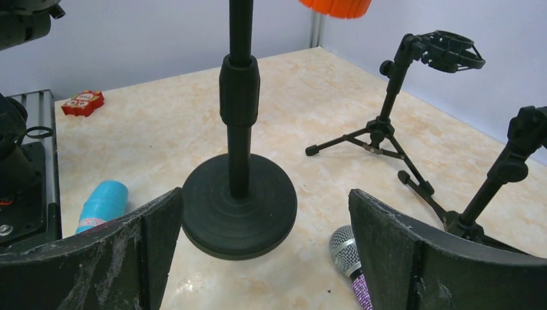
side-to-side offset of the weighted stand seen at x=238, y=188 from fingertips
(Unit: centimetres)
left 2.6 centimetres
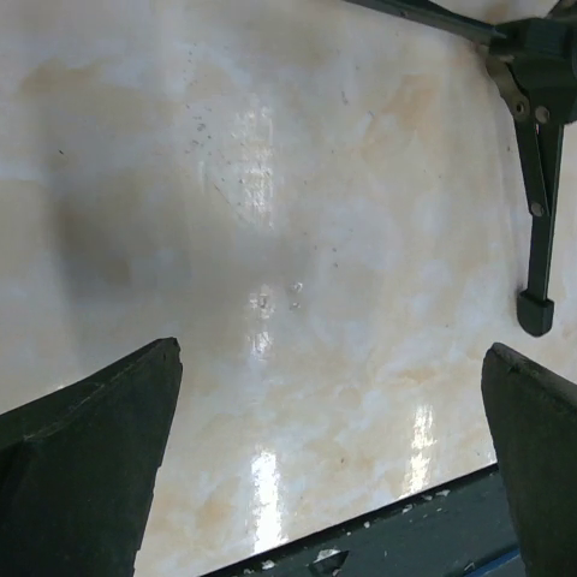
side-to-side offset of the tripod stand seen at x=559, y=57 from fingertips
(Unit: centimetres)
right 7.2 centimetres
